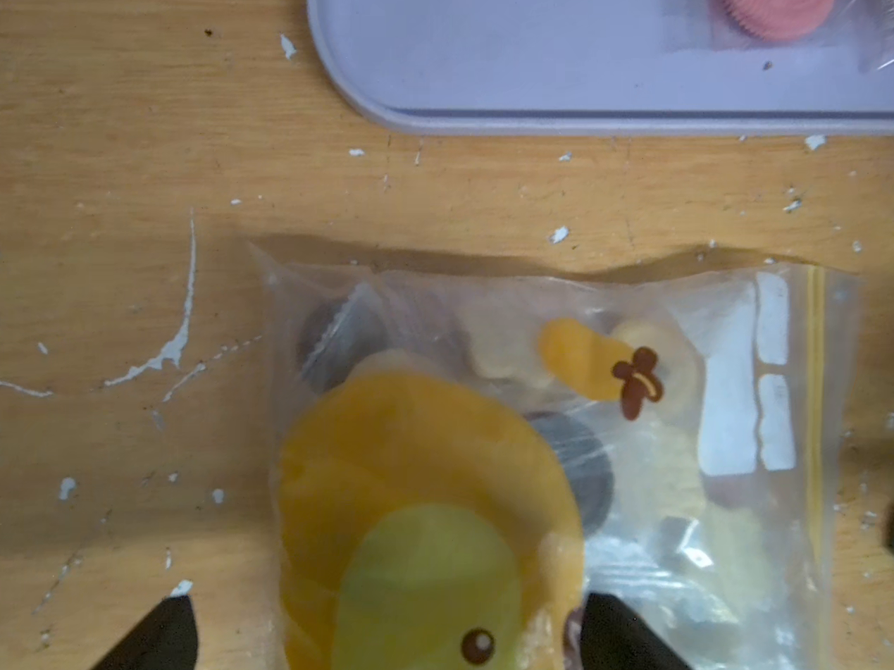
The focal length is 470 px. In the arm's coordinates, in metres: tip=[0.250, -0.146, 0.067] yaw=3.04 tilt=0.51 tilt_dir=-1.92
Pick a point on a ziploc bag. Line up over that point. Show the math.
Ziploc bag: at (533, 442)
Going straight down, the gripper lands at: (370, 586)
Offset right in the picture ~ 0.039 m
Offset up in the picture ~ 0.031 m
Picture right, in the arm's axes = (cos(yaw), sin(yaw)) = (cos(3.04), sin(3.04)) = (-0.995, 0.101)
Picture up, in the arm's axes = (-sin(yaw), cos(yaw)) = (-0.101, -0.995)
Move = offset right * picture right + offset up * picture up = 0.039 * (-0.995, 0.101) + 0.031 * (-0.101, -0.995) = (-0.042, -0.027) m
New position = tip + move = (0.250, -0.146) + (-0.042, -0.027) = (0.208, -0.173) m
Distance to move = sqrt((-0.042)**2 + (-0.027)**2) = 0.050 m
Lined up before moving (within 0.02 m)? 0.050 >= 0.02, so no
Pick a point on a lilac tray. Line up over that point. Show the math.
Lilac tray: at (482, 28)
Going straight down, the gripper lands at: (370, 586)
Offset right in the picture ~ 0.042 m
Offset up in the picture ~ 0.152 m
Picture right, in the arm's axes = (cos(yaw), sin(yaw)) = (cos(3.04), sin(3.04)) = (-0.995, 0.101)
Picture up, in the arm's axes = (-sin(yaw), cos(yaw)) = (-0.101, -0.995)
Move = offset right * picture right + offset up * picture up = 0.042 * (-0.995, 0.101) + 0.152 * (-0.101, -0.995) = (-0.057, -0.147) m
New position = tip + move = (0.250, -0.146) + (-0.057, -0.147) = (0.193, -0.293) m
Distance to move = sqrt((-0.057)**2 + (-0.147)**2) = 0.158 m
Lined up before moving (within 0.02 m)? 0.158 >= 0.02, so no
